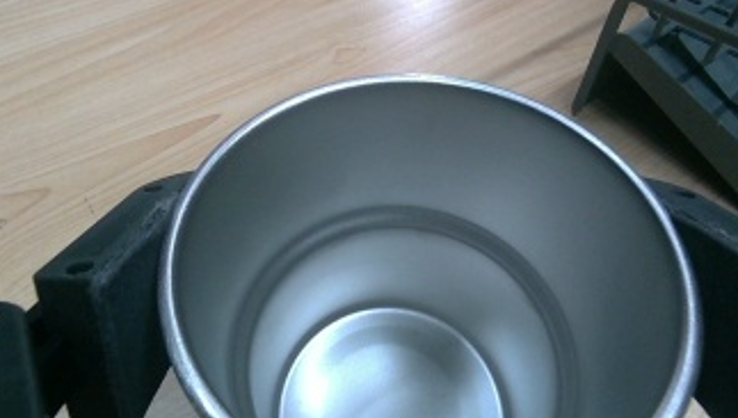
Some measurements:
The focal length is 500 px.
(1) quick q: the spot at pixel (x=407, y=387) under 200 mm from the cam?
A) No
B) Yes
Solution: B
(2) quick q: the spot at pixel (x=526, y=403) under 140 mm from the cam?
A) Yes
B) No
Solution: A
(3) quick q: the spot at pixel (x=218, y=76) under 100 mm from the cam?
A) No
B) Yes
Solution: A
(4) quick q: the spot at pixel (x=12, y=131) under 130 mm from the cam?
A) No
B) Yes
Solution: A
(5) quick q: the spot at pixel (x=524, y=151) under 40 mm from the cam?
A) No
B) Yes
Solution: A
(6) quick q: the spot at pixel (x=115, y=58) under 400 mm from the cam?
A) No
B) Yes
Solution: B
